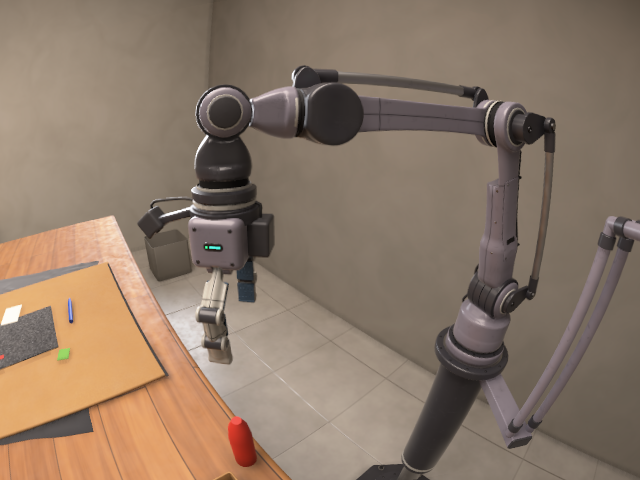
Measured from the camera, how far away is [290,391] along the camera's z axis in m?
1.518

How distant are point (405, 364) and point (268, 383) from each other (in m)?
0.810

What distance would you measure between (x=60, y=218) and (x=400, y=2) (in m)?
3.268

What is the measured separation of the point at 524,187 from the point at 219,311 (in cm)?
127.7

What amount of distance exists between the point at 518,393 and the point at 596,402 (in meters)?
0.432

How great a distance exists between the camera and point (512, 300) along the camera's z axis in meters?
0.484

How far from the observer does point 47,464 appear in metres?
0.354

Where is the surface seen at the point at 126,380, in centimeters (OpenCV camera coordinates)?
(-48.7, 35.4, 62.9)

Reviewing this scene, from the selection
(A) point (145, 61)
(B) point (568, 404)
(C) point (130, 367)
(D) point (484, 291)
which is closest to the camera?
(D) point (484, 291)

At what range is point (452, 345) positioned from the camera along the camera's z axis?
564 millimetres

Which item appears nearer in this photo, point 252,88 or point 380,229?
point 380,229

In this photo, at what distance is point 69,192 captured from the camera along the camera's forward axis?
2.304 meters

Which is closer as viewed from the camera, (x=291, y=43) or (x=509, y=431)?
(x=509, y=431)

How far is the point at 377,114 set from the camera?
1.077ft

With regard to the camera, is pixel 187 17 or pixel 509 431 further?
pixel 187 17

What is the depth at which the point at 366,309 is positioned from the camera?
1.951 m

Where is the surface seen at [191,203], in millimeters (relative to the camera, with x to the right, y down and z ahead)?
(-1437, -408, 3287)

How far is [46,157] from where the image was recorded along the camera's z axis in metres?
2.040

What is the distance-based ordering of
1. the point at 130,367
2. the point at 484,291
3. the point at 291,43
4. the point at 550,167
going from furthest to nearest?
the point at 291,43
the point at 130,367
the point at 484,291
the point at 550,167

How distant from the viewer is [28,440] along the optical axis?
0.382 m

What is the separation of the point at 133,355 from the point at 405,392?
1.366 m

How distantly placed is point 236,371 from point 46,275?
1131mm

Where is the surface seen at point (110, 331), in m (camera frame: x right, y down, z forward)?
(-0.646, 0.282, 0.788)
